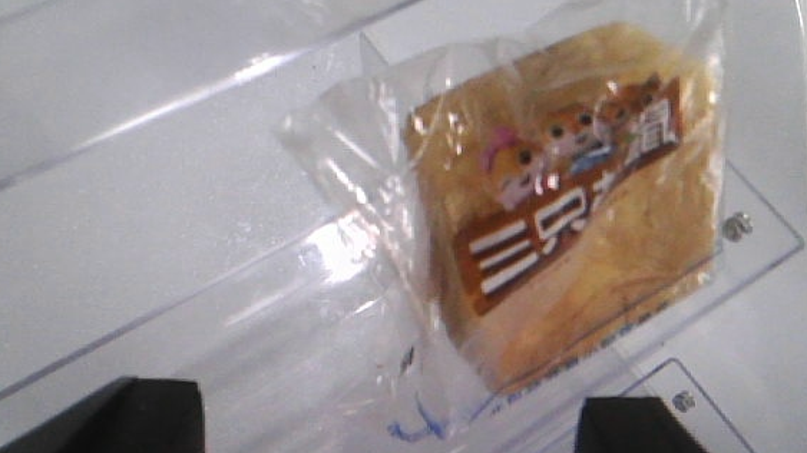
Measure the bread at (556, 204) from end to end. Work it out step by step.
Physical size ≈ 7.5 cm
Opposite edges: (429, 261), (718, 134)
Apparent size = √((718 − 429)² + (261 − 134)²) = 316 px
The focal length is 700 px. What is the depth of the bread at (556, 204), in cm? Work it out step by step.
Depth = focal length × physical size / apparent size = 700 × 7.5 / 316 = 16.6 cm
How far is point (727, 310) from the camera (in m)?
0.335
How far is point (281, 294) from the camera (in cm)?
32.2
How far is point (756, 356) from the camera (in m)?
0.326
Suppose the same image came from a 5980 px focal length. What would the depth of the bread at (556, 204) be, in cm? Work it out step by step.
Depth = focal length × physical size / apparent size = 5980 × 7.5 / 316 = 141.9 cm
